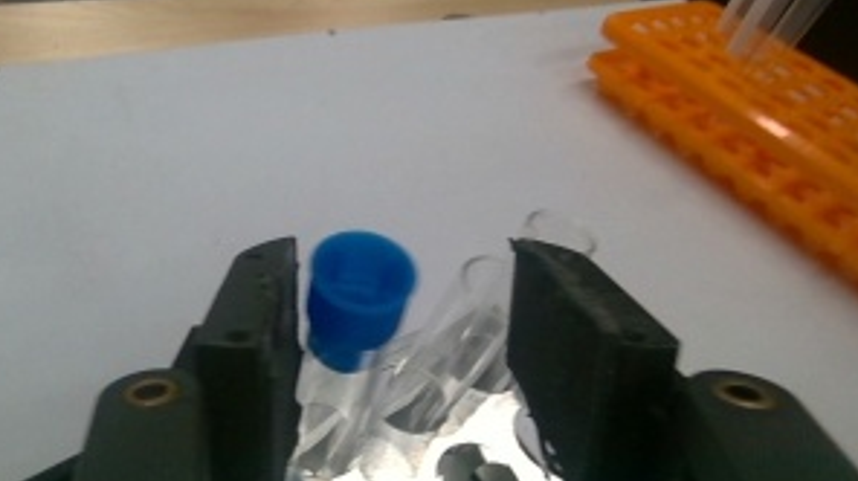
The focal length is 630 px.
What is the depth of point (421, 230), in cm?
29.5
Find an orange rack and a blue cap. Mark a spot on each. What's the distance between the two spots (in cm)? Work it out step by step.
Orange rack: pixel (827, 157), depth ≈ 32.4 cm
Blue cap: pixel (360, 288), depth ≈ 10.1 cm
Gap in the image plane ≈ 25.8 cm
Depth gap = 32.4 − 10.1 = 22.3 cm
Straight-line distance = √(gap in the image plane² + depth gap²) = √(25.8² + 22.3²) = 34.1 cm
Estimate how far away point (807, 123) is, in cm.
34.7
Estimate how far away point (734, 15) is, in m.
0.396
